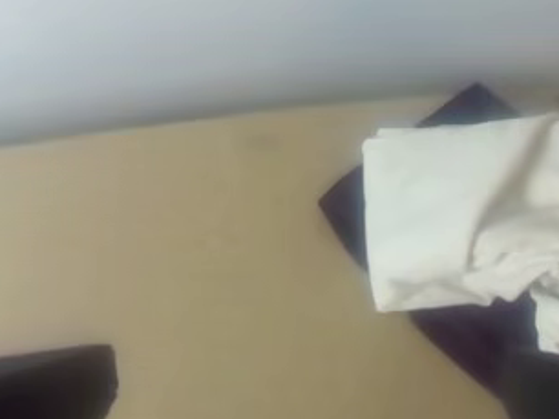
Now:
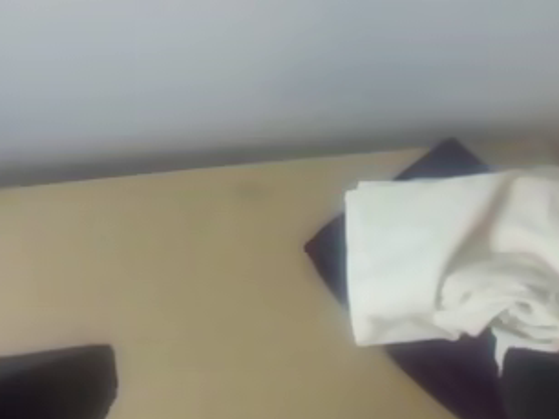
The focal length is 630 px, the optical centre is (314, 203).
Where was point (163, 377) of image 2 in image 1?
[162, 350]
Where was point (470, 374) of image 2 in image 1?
[504, 343]
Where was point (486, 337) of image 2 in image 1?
[524, 302]
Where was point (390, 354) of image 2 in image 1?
[414, 321]
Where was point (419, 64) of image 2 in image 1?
[439, 7]
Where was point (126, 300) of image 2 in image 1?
[122, 265]
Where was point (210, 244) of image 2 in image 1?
[214, 201]
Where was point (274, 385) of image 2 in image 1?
[286, 357]
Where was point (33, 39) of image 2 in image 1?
out of view
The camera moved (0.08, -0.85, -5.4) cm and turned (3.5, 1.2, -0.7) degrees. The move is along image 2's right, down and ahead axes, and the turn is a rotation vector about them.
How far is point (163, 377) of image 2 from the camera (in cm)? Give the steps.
Match in image 1: (162, 350)
Lens distortion: too large to triangulate
Depth by eye ≈ 47.9 cm
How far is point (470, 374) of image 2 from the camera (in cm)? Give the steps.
Match in image 1: (504, 343)
Lens distortion: too large to triangulate
Depth by eye ≈ 44.7 cm
